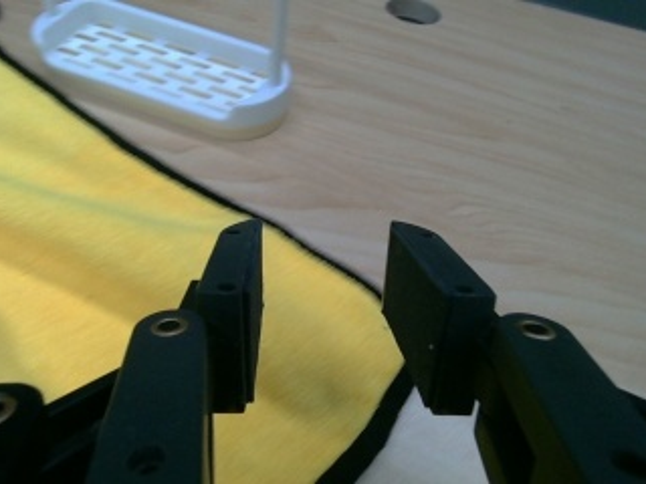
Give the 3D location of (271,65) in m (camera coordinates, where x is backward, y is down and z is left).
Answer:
(-0.243, -0.099, 0.029)

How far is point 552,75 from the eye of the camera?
1.161 feet

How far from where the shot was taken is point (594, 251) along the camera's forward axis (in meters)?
0.244

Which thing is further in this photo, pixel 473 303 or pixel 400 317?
pixel 400 317

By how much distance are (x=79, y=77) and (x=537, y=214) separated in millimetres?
280

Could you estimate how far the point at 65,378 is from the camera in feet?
0.527

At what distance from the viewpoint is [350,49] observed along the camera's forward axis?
0.339 m

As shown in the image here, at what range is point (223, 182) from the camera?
0.235 meters

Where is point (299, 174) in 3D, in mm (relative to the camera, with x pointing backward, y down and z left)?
(-247, -38, 14)

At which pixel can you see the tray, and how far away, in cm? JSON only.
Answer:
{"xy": [166, 69], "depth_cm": 26.9}

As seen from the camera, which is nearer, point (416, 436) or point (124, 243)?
point (416, 436)

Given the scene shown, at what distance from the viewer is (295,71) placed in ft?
1.015

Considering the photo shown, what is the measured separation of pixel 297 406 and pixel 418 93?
0.234m

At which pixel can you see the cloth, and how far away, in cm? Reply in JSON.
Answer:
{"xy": [45, 224], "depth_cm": 20.1}

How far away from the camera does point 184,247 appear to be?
0.675 feet

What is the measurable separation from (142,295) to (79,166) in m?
0.091

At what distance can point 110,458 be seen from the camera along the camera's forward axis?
4.5 centimetres

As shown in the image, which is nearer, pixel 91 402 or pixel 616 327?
pixel 91 402

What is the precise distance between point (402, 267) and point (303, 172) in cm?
16.1
